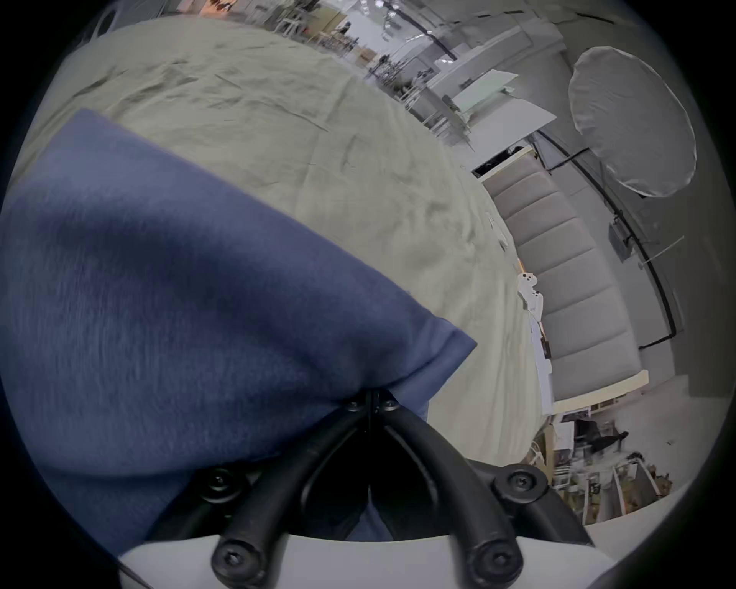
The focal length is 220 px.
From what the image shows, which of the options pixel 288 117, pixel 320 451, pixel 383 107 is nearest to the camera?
pixel 320 451

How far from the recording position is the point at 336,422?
0.260ft

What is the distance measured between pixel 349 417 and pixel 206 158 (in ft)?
0.524

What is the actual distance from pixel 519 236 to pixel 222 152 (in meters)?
1.006

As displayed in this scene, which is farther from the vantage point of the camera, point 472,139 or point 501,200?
point 472,139

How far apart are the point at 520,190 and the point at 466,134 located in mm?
2769

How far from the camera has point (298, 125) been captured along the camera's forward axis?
0.151 m

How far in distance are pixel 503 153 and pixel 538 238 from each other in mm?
2214

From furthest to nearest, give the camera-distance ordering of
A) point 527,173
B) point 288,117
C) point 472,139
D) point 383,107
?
point 472,139
point 527,173
point 383,107
point 288,117

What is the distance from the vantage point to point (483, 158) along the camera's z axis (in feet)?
7.042

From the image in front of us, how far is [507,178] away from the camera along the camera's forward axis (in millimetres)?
855

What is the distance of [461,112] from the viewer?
7.664 feet

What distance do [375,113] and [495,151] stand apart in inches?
106.28

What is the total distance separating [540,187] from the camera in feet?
2.286

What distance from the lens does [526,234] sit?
2.428ft

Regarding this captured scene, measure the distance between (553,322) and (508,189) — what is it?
66.0 cm

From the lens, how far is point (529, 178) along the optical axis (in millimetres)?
745

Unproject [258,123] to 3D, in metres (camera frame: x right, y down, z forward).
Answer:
(-0.086, -0.134, 0.121)

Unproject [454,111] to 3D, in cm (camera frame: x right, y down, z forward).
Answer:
(122.9, -261.6, 222.2)

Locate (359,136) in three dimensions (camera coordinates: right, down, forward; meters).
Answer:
(-0.011, -0.194, 0.221)

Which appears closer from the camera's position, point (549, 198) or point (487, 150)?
point (549, 198)

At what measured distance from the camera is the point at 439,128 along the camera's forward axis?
324.6 cm

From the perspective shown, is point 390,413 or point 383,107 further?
point 383,107
